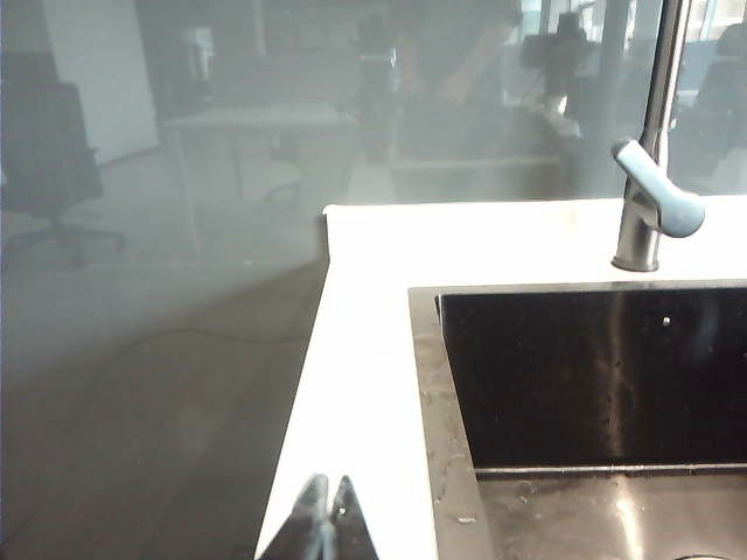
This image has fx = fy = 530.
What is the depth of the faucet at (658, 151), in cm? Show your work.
Actual span ≈ 22.2 cm
Endpoints: (658, 39), (658, 267)
Span in pixels = 267 - 39 = 228 px
Distance from the camera = focal length × actual span / span in pixels = 530 × 22.2 / 228 = 51.6 cm
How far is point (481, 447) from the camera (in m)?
0.56
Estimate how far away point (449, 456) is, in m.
0.28
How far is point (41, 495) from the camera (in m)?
0.77
